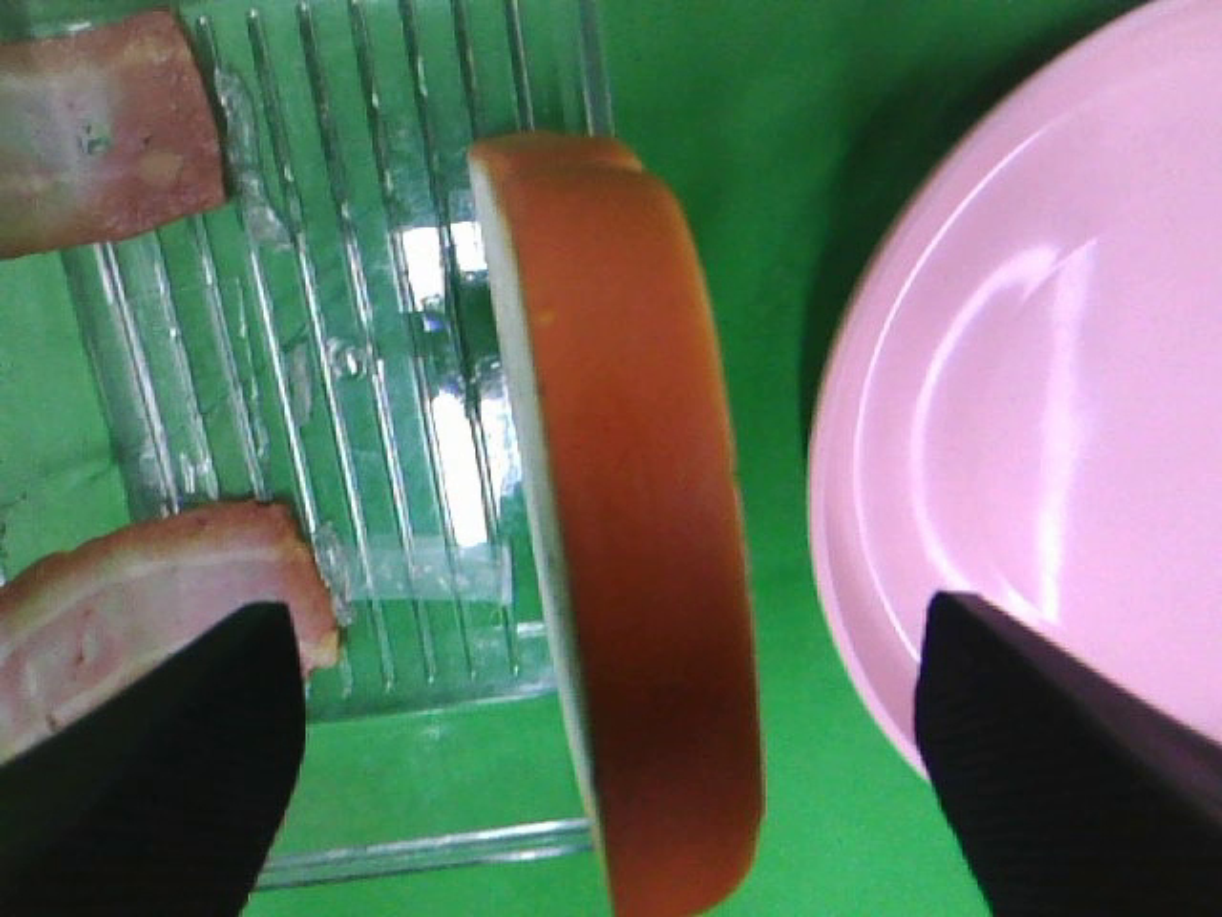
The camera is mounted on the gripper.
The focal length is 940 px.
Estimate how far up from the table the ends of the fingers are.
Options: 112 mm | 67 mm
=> 112 mm
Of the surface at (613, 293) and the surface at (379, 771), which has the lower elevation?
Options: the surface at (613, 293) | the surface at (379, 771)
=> the surface at (379, 771)
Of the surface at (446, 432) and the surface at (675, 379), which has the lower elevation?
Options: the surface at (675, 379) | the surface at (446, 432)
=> the surface at (446, 432)
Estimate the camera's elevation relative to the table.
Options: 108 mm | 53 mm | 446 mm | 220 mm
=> 220 mm
